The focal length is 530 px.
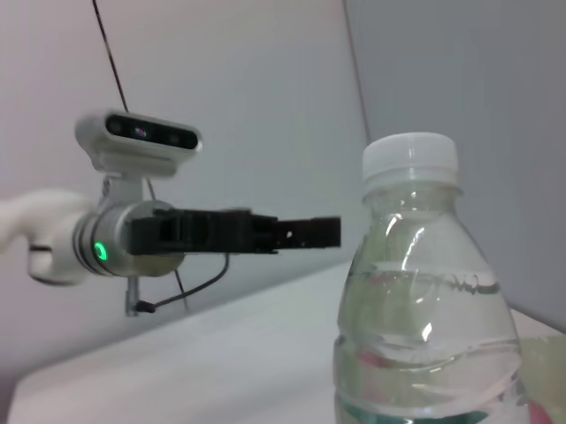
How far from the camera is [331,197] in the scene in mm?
870

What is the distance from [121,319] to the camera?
2.648 ft

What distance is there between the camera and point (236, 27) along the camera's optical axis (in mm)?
773

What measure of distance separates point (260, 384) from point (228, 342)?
0.12 m

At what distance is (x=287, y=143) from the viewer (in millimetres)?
830

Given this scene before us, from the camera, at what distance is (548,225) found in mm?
562

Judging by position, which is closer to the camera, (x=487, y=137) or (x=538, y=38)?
(x=538, y=38)

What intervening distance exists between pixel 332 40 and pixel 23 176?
482 mm

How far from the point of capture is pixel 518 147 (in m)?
0.57

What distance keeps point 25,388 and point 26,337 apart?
0.248 ft

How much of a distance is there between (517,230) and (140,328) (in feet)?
1.81

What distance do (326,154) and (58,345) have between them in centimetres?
49.1

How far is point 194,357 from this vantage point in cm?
70.0

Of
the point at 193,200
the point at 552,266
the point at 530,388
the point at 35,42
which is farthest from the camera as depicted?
the point at 193,200

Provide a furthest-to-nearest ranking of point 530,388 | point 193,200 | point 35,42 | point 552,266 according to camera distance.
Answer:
point 193,200 → point 35,42 → point 552,266 → point 530,388

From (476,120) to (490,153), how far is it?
1.60 inches

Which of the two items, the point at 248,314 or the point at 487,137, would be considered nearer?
the point at 487,137

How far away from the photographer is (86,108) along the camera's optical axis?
2.416 feet

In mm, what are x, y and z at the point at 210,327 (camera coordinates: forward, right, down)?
(773, -113, 164)

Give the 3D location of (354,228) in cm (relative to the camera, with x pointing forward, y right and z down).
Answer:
(89.3, 10.9, 2.5)

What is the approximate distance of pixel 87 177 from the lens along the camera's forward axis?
0.75 meters

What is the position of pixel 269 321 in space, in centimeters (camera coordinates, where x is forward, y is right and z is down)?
(75.0, -2.8, 15.2)

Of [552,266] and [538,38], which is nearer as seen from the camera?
[538,38]
